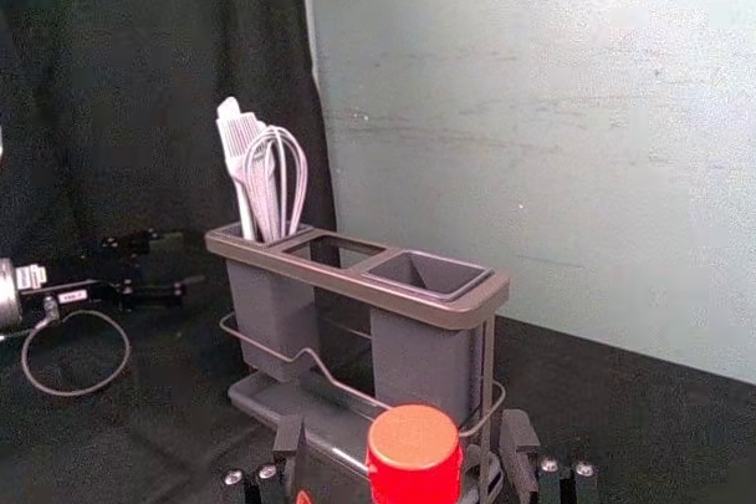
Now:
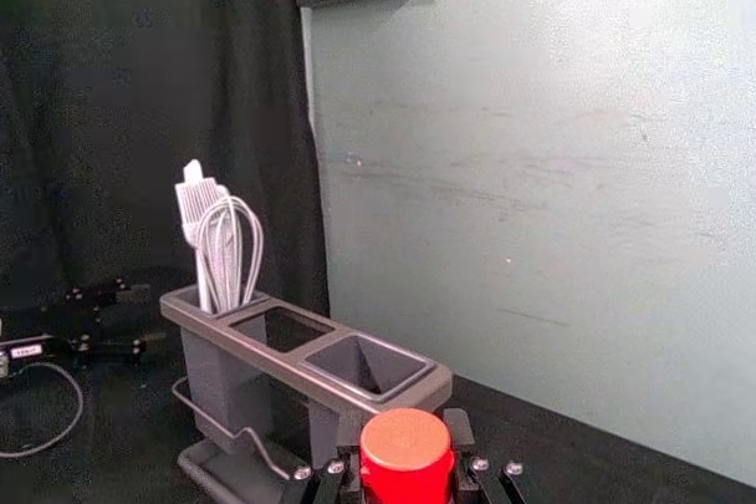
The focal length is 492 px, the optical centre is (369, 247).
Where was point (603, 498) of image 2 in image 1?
[637, 406]
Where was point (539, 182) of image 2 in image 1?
[550, 125]
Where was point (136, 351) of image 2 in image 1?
[177, 293]
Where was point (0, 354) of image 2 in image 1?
[48, 299]
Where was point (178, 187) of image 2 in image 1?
[219, 122]
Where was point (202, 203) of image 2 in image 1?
[244, 137]
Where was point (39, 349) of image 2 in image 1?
[84, 294]
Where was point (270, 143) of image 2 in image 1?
[276, 101]
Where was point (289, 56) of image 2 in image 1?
[291, 10]
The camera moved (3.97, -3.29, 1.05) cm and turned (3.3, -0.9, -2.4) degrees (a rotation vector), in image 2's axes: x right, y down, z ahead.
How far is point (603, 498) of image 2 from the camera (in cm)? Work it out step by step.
Same point in image 1: (637, 406)
Lens distortion: small
Corrected for the turn = (637, 406) rotated by (-3.3, 0.9, 2.4) degrees = (645, 451)
Shift in y = 451 − 498 = -47 px
Pixels from centre = 451 − 247 = 204 px
Depth = (focal length × move down − pixels from centre × move ahead) / shift = (492 × (-3.29) − 204 × 1.05) / (-47) = (-1618.68 − 214.2) / (-47) = -1832.88 / (-47) = 39.0 cm
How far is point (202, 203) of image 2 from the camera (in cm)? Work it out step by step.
Same point in image 1: (244, 137)
Lens distortion: small
Corrected for the turn = (244, 137) rotated by (-3.3, 0.9, 2.4) degrees = (258, 162)
Shift in x = 258 − 202 = 56 px
Pixels from centre = 258 − 369 = -111 px
Depth = (focal length × move right − pixels from centre × move ahead) / shift = (492 × 3.97 − (-111) × 1.05) / 56 = (1953.24 − (-116.55)) / 56 = 2069.79 / 56 = 37.0 cm
